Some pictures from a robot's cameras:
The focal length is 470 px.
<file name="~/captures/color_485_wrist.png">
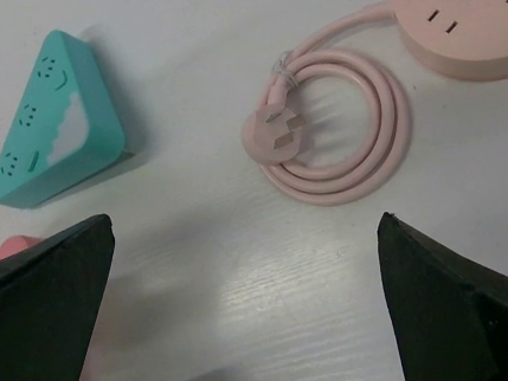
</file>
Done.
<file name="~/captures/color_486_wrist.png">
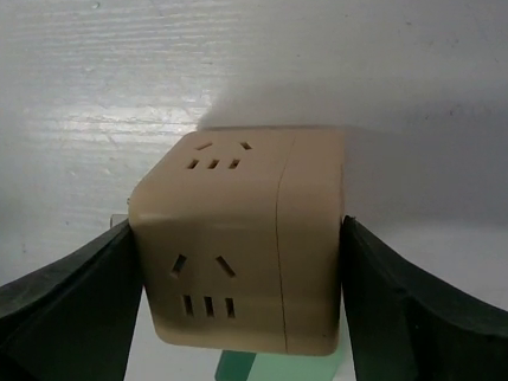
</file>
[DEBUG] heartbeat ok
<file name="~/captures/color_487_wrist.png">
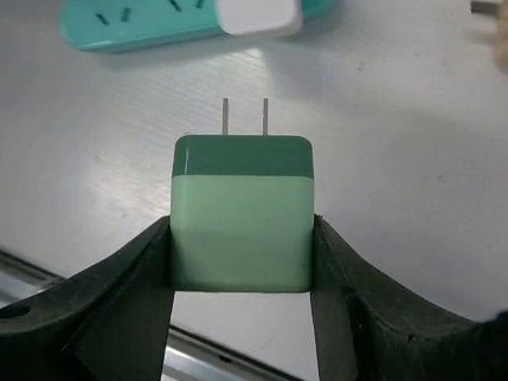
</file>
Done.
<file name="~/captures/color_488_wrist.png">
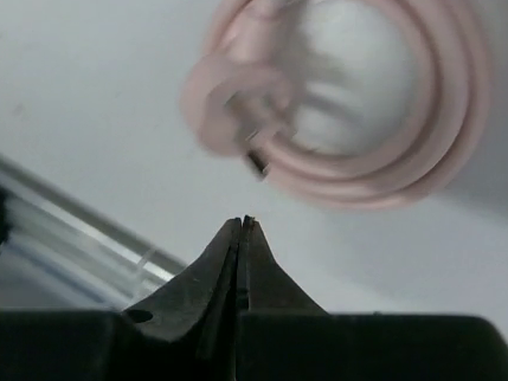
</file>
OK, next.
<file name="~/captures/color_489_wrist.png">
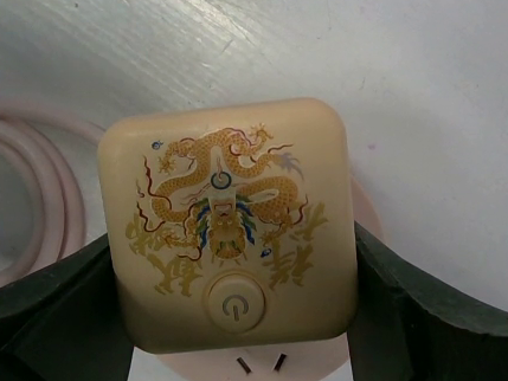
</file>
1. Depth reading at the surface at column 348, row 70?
18.8cm
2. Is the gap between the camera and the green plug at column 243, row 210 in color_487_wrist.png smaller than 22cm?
yes
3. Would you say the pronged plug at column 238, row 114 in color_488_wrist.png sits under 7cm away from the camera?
no
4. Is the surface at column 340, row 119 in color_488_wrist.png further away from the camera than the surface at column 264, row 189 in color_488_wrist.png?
no
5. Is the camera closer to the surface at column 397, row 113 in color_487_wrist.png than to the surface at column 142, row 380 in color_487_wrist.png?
no
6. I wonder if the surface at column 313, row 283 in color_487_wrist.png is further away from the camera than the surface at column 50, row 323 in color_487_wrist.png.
yes
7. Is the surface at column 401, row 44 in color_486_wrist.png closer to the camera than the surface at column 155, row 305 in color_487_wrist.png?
no
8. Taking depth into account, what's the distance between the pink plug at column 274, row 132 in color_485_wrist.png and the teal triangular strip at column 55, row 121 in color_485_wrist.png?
17.4cm
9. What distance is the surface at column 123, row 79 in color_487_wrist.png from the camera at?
27.8cm
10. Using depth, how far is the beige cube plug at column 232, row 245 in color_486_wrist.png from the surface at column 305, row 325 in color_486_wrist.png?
3.2cm
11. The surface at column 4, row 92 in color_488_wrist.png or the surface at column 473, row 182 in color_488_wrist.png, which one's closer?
the surface at column 473, row 182 in color_488_wrist.png
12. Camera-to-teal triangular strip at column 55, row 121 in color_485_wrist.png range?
34.7cm
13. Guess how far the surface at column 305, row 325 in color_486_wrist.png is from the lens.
13.1cm
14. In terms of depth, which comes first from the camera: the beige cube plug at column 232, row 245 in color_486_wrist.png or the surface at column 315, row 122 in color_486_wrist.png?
the beige cube plug at column 232, row 245 in color_486_wrist.png
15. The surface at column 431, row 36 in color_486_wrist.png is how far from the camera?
14.6cm
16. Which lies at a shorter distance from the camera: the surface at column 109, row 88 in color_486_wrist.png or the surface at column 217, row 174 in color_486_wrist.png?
the surface at column 217, row 174 in color_486_wrist.png
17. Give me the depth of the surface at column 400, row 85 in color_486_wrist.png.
15.4cm
